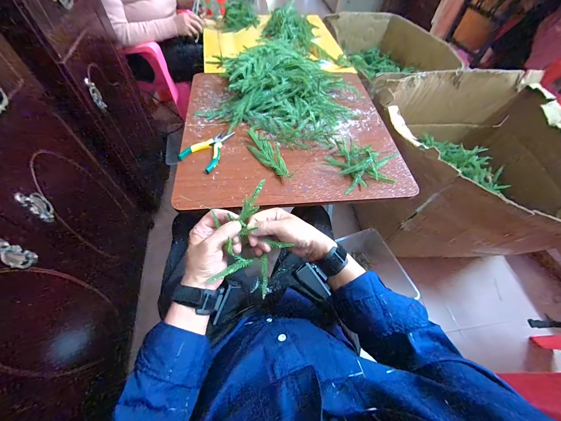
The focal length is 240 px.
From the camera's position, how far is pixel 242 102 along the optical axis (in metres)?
0.649

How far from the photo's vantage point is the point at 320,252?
383 millimetres

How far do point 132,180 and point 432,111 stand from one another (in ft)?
4.162

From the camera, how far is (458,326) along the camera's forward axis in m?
0.904

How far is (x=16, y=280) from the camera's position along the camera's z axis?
0.438 metres

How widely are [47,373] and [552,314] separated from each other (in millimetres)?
1770

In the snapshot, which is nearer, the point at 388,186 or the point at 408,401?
the point at 408,401

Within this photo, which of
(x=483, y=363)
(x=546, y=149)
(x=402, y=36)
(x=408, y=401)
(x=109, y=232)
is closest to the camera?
(x=408, y=401)

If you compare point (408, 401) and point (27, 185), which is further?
point (27, 185)

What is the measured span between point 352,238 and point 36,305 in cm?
95.5

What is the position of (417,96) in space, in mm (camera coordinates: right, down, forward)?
(567, -472, 981)

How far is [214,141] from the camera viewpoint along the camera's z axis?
61.1 cm

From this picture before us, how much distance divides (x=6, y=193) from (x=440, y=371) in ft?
2.452

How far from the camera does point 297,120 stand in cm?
63.7

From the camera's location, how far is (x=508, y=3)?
1.339m

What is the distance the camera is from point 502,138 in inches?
45.74

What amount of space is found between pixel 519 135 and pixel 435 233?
2.499ft

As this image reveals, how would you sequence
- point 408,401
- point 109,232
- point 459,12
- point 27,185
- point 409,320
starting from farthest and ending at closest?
point 459,12, point 109,232, point 27,185, point 409,320, point 408,401

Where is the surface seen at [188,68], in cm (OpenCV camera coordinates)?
(-42.0, -64.9, 108.2)

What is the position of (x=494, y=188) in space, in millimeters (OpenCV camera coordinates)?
(823, -85, 911)

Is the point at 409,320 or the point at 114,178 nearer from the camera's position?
the point at 409,320

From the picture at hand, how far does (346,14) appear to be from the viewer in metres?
1.260

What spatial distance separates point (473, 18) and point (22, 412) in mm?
2508
